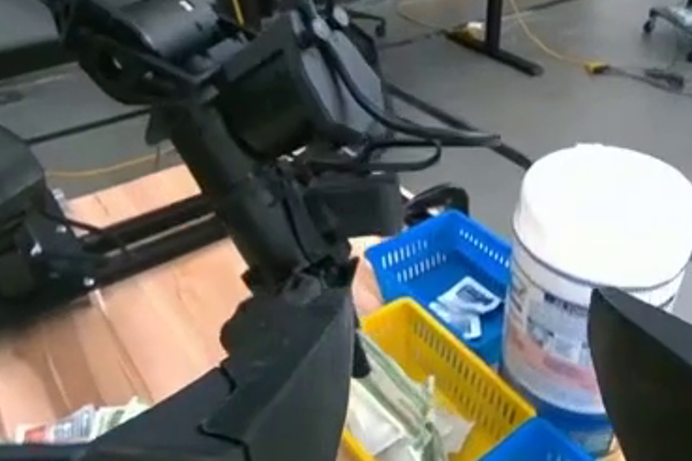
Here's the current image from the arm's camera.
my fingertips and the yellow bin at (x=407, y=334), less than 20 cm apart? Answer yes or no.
no
